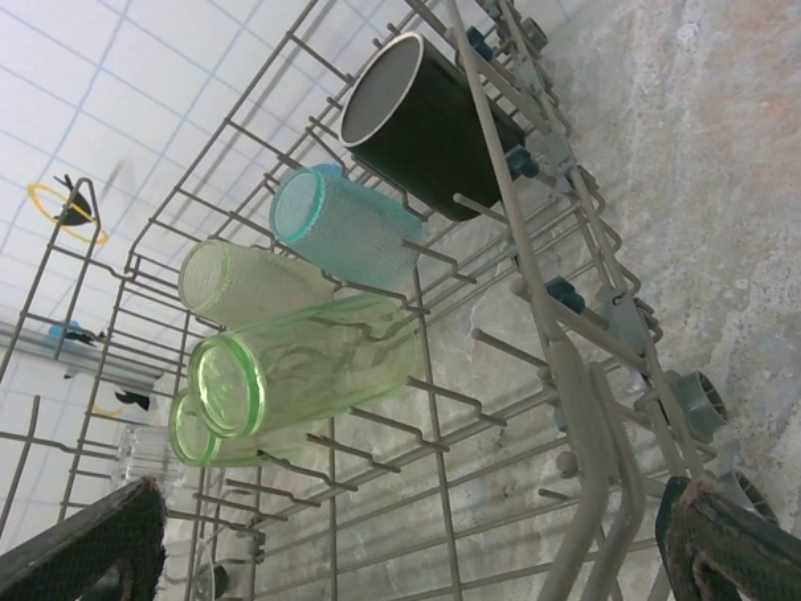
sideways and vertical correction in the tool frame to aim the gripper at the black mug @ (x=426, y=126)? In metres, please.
Go 0.011m right and 0.042m up.
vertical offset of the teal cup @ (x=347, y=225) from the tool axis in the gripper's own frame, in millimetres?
Move the gripper 26mm down.
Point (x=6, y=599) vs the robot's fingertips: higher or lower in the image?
In the image, point (x=6, y=599) appears lower than the robot's fingertips.
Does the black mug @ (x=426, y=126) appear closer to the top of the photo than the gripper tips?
Yes.
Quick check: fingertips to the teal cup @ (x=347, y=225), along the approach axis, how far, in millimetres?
280mm in the pointing direction.
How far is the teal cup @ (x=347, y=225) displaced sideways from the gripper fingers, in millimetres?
That's 41mm left.
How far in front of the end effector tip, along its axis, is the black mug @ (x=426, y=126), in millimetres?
I'd say 249mm.
